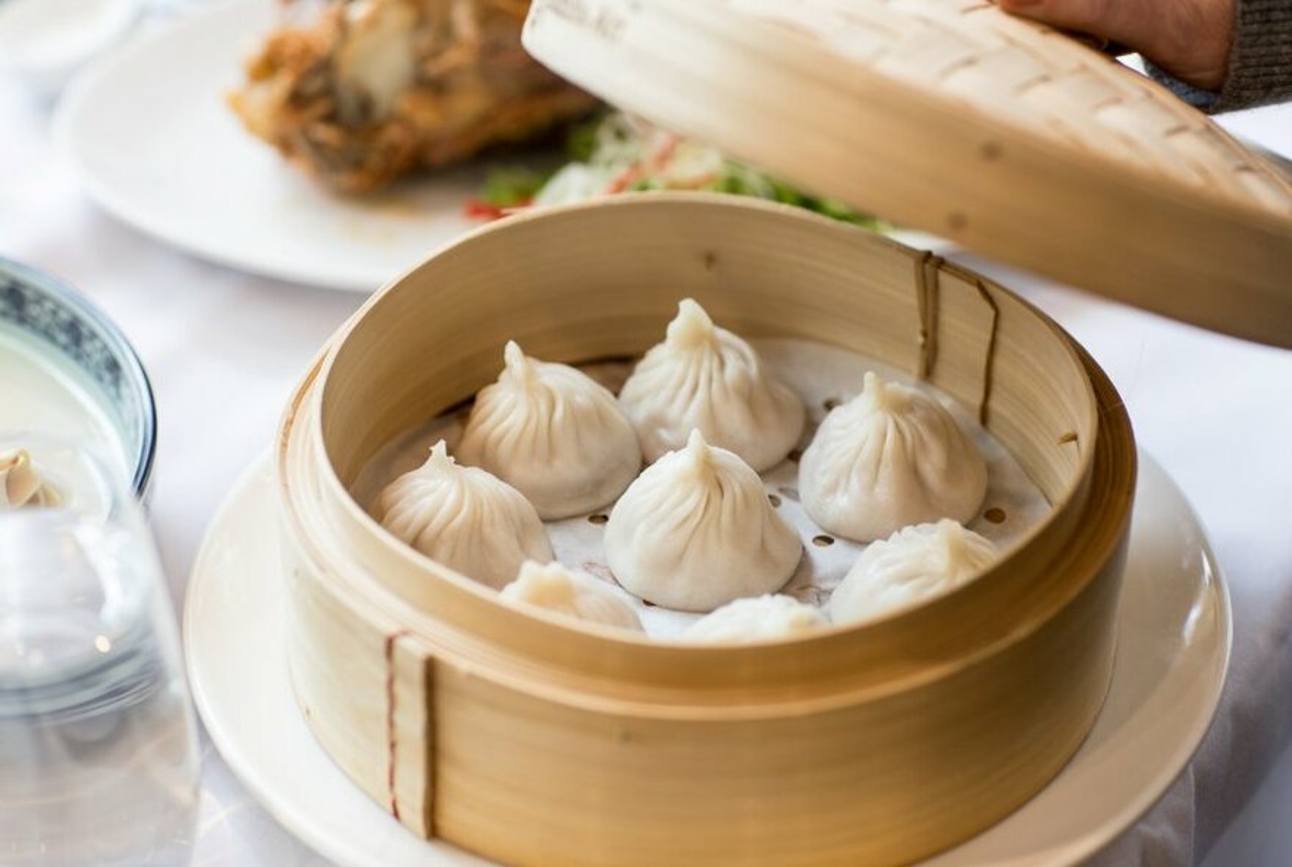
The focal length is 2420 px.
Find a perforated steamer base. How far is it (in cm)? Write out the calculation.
Pixel: (780, 479)
Endpoints: (351, 491), (1026, 473)
Apparent size = sqrt((1026 - 351)**2 + (491 - 473)**2) = 675 px
Actual size ~ 18.0 cm
Distance = focal length * actual size / apparent size = 2420 * 18.0 / 675 = 64.5 cm
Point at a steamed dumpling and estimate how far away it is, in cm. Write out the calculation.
Pixel: (699, 532)
Endpoints: (608, 522), (800, 545)
Apparent size = sqrt((800 - 608)**2 + (545 - 522)**2) = 193 px
Actual size ~ 4.9 cm
Distance = focal length * actual size / apparent size = 2420 * 4.9 / 193 = 61.4 cm
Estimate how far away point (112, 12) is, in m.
0.948
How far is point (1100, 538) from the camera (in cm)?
55.1
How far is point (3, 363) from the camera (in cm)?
68.7
